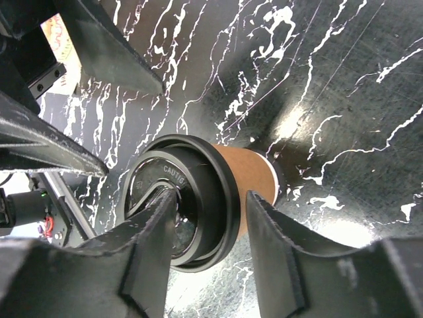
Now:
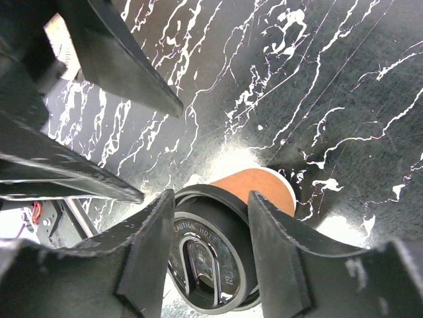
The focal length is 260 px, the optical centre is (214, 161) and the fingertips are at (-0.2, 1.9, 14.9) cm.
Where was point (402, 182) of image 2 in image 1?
[412, 201]
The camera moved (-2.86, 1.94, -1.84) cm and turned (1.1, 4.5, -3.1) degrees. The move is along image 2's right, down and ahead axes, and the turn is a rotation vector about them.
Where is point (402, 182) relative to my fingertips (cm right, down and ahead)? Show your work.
In image 1: (412, 201)
Lens distortion: small
With the camera's turn undone = (412, 201) rotated by (-1.1, -4.5, 3.1) degrees = (380, 213)
Disparity in y = 213 - 182 = 31 px
Pixels from centre = 213 - 161 = 52 px
Depth = (focal length * move down - pixels from centre * move ahead) / disparity = (260 * 1.94 - 52 * (-1.84)) / 31 = (504.4 - (-95.68)) / 31 = 600.08 / 31 = 19.4 cm
Right of the camera ≈ 14.3 cm
Down from the camera ≈ 1.6 cm
Offset = (right, down, depth) - fingertips = (14.3, 1.6, 19.4) - (-0.2, 1.9, 14.9) = (14.5, -0.3, 4.5) cm
Between the fingers? no
